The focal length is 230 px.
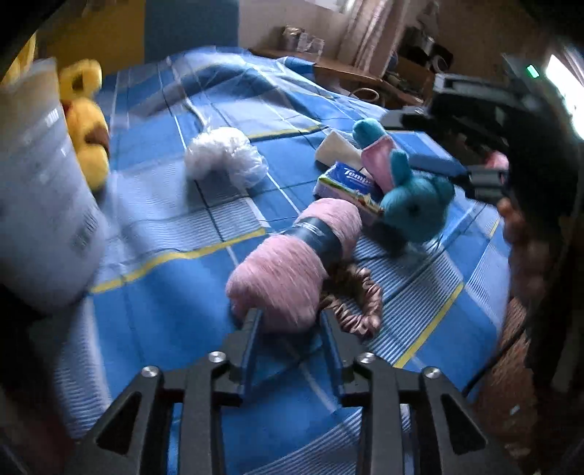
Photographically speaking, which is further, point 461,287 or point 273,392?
point 461,287

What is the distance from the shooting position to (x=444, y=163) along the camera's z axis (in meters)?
0.159

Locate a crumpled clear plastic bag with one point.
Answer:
[222,156]

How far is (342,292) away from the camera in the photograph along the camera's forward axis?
7.06 inches

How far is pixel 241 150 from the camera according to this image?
204 millimetres

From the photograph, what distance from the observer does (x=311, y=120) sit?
33.3cm

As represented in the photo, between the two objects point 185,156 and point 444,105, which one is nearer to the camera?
point 444,105

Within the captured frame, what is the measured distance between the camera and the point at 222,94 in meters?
0.356

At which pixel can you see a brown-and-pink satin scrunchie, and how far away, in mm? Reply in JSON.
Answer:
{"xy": [358, 303], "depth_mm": 174}

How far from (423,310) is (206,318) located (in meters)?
0.190

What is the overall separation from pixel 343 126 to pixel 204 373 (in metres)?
0.438

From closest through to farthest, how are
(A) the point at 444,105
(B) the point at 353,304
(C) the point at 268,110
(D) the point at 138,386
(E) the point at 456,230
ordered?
(D) the point at 138,386 < (A) the point at 444,105 < (B) the point at 353,304 < (E) the point at 456,230 < (C) the point at 268,110

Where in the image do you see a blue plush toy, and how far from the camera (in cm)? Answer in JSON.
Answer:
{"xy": [412, 204], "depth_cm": 18.4}

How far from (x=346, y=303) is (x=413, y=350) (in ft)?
0.243

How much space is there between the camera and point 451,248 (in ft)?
0.802

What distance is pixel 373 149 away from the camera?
212 millimetres

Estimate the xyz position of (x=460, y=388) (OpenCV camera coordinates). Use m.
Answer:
(0.160, 0.125, 0.135)

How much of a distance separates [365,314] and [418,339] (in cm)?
6.4

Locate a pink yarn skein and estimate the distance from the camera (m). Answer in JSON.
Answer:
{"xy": [292, 255], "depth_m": 0.139}

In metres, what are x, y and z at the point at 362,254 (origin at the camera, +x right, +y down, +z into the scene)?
(0.069, -0.001, 0.207)

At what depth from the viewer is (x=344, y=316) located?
151mm
